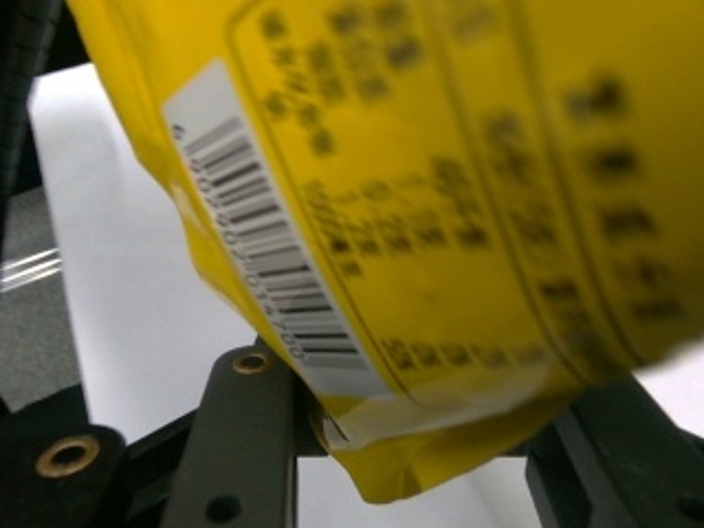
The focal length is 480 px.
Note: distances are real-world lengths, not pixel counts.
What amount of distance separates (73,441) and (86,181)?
232mm

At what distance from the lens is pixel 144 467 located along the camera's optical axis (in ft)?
0.218

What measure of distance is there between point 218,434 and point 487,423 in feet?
0.115

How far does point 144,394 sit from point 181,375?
1.4cm

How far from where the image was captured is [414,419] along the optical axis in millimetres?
62

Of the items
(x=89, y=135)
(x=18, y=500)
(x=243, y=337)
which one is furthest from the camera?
(x=89, y=135)

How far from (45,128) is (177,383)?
0.216 meters

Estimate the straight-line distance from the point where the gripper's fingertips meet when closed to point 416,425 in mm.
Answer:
50

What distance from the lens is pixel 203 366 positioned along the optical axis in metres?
0.177

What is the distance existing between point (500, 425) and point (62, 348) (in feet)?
3.648

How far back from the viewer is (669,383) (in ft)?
0.523

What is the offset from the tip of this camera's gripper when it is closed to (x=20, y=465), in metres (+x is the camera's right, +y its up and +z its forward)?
(-0.049, -0.016, -0.055)

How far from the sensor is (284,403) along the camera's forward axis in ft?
0.225

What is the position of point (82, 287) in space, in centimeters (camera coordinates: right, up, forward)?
(-11.8, -1.0, 20.8)

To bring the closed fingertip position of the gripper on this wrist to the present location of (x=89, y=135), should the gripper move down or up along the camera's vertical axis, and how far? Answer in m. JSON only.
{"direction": "up", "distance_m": 0.086}

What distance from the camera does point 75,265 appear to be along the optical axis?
8.55 inches

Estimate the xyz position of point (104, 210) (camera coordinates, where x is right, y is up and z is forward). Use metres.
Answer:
(-0.125, 0.027, 0.241)

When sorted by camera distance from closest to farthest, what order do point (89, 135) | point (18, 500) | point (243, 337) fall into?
point (18, 500)
point (243, 337)
point (89, 135)

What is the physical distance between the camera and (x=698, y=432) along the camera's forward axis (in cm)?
14.8

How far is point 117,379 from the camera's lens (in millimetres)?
177

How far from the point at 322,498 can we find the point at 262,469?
99 mm

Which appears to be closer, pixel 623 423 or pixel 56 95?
pixel 623 423

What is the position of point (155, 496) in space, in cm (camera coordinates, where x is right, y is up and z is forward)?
(-2.8, -3.3, 6.6)

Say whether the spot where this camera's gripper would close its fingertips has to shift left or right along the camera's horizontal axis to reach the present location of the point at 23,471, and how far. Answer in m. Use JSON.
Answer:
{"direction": "left", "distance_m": 0.048}

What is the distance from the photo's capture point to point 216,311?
19.3 centimetres

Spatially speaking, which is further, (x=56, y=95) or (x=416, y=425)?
(x=56, y=95)
